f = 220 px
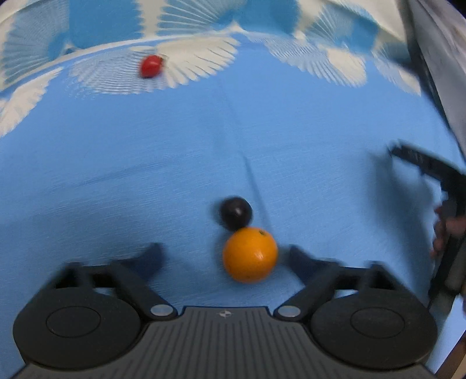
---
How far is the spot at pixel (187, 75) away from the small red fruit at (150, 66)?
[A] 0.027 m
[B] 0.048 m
B
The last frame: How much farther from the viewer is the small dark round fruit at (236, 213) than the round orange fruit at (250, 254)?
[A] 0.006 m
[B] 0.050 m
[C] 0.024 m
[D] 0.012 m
C
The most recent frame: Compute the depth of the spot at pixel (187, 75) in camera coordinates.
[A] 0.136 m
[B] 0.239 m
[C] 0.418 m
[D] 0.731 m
B
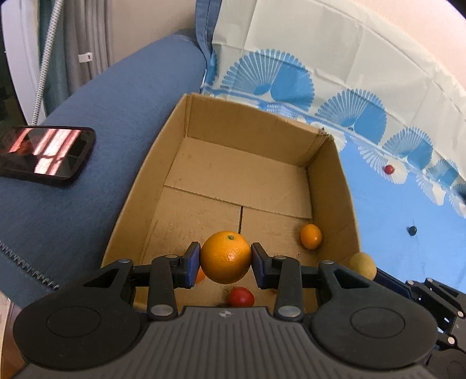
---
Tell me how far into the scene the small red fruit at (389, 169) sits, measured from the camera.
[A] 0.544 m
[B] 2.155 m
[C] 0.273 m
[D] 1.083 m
A
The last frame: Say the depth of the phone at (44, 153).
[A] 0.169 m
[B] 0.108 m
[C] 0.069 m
A
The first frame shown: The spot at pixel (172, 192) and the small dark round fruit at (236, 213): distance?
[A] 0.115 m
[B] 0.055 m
B
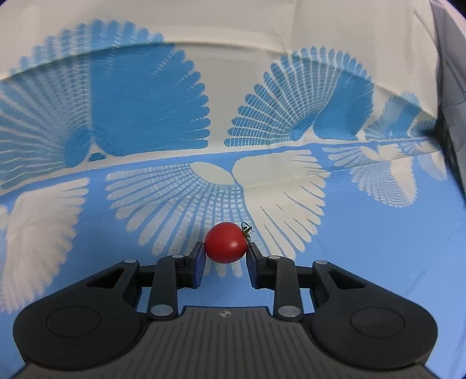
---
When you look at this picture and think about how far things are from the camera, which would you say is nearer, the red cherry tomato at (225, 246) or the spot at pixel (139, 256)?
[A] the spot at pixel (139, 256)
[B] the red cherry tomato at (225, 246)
B
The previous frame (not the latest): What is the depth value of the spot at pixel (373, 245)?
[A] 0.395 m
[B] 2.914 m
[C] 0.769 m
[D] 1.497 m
A
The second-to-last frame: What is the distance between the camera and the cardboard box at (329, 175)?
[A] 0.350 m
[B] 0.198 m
A
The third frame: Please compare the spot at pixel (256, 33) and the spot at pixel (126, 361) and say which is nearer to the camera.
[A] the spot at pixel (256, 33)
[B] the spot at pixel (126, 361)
B
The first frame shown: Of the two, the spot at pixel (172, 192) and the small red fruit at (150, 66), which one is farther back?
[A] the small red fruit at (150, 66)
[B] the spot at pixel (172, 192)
A
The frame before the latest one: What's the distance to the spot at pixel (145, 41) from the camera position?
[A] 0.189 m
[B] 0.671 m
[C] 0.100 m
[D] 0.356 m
B
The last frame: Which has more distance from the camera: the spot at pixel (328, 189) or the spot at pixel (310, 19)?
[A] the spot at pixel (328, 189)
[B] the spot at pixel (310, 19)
A
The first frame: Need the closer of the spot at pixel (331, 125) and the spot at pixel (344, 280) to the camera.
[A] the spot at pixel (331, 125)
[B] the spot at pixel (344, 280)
B
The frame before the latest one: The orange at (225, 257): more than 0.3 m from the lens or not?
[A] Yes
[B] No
B
